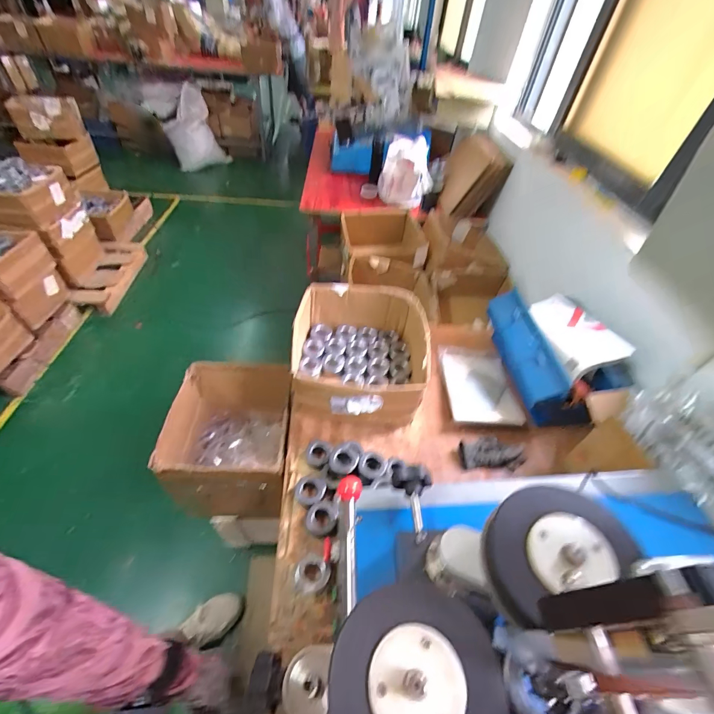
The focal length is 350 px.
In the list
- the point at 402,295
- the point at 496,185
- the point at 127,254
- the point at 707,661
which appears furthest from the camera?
the point at 127,254

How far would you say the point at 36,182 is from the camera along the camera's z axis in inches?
60.47

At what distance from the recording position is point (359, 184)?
6.095 ft

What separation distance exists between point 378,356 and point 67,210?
1.759 m

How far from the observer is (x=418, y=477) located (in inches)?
20.52

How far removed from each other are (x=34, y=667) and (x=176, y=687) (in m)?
0.201

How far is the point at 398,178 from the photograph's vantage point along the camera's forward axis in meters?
1.640

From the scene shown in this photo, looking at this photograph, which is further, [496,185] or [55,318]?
[55,318]

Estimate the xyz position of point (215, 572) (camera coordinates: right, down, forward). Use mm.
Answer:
(-543, 828, 1339)

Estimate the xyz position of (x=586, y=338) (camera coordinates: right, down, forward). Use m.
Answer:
(0.573, -0.047, 0.868)

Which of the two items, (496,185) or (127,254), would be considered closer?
(496,185)

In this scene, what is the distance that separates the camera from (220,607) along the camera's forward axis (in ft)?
3.690

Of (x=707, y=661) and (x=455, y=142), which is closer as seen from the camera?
(x=707, y=661)

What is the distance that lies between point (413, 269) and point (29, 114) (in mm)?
2340

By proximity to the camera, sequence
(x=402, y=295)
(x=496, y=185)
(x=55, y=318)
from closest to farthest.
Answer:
(x=402, y=295)
(x=496, y=185)
(x=55, y=318)

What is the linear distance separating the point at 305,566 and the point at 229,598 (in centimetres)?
73.5

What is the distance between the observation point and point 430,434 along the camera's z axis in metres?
0.917

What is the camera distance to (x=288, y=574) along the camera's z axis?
0.660 meters

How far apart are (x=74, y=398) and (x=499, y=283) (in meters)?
1.904

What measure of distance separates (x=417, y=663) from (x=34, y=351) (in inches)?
79.55

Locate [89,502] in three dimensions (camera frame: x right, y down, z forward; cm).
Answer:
(-99.2, 54.1, 128.9)

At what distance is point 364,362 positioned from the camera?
98.2cm

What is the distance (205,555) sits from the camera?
135.1 centimetres
